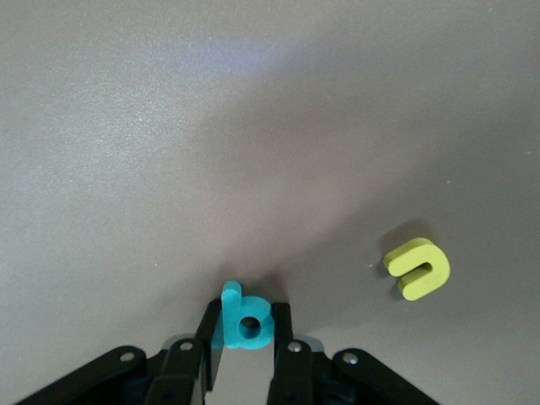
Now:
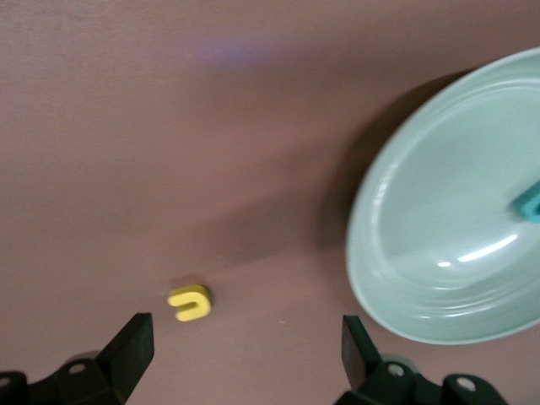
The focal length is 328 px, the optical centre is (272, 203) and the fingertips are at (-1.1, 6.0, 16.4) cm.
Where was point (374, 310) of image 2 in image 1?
out of view
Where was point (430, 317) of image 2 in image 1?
out of view
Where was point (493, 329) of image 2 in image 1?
out of view
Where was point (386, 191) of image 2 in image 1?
out of view
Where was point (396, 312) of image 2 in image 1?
out of view
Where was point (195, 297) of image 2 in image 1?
[425, 254]
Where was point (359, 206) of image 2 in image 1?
out of view
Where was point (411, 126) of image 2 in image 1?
out of view
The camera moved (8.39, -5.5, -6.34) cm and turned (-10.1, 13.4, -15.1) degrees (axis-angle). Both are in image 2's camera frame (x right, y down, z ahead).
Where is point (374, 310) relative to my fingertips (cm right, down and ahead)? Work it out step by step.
Match in image 1: out of view, so can't triangulate
Depth ≈ 21.4 cm
Right of the camera = (x − centre x) × depth / focal length = (374 − 272) × 21.4 / 328 = 6.7 cm
Down from the camera = (y − centre y) × depth / focal length = (310 − 203) × 21.4 / 328 = 7.0 cm
From the fingertips = (right, down, depth) − fingertips = (6.7, 7.0, 21.4) − (-1.1, 6.0, 16.4) = (7.8, 1.0, 5.0) cm
Between the fingers? no
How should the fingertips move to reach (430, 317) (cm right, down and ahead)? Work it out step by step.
Match in image 1: out of view, so can't triangulate
Depth ≈ 23.7 cm
Right of the camera ≈ 11.6 cm
Down from the camera ≈ 8.3 cm
From the fingertips = (right, down, depth) − fingertips = (11.6, 8.3, 23.7) − (-1.1, 6.0, 16.4) = (12.7, 2.3, 7.3) cm
Between the fingers? no
